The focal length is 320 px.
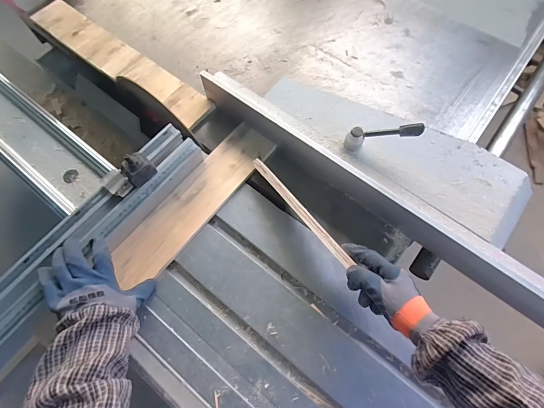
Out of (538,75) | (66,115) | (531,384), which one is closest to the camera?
(531,384)

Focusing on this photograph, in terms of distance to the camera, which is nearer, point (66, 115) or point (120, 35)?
point (120, 35)

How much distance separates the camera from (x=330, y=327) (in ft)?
1.68

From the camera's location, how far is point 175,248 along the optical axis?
55.4cm

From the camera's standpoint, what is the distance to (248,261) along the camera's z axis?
0.55 m

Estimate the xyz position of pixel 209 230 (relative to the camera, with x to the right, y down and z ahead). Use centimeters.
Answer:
(-11.3, 4.8, 57.3)

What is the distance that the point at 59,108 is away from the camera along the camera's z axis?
90.1 cm

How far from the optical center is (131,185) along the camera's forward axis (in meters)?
0.54

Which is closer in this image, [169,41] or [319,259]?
[319,259]

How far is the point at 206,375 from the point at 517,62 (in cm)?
89.9

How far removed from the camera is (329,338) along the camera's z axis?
0.50 meters

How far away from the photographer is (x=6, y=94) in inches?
32.74

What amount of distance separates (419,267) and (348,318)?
0.18 metres

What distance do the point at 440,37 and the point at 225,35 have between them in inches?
20.08

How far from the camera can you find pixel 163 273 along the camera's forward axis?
54.6 cm

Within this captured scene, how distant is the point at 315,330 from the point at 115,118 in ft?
2.16

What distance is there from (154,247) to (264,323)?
0.23 m

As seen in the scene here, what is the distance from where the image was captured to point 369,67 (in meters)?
0.71

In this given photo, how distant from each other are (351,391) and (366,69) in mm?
636

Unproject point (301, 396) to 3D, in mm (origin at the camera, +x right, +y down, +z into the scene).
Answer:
(44, 286, 469)

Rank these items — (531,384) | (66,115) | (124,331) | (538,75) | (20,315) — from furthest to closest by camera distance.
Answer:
(66,115) → (538,75) → (20,315) → (124,331) → (531,384)

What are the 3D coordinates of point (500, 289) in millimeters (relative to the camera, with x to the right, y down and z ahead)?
(359, 134, 496)

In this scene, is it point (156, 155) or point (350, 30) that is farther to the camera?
point (350, 30)
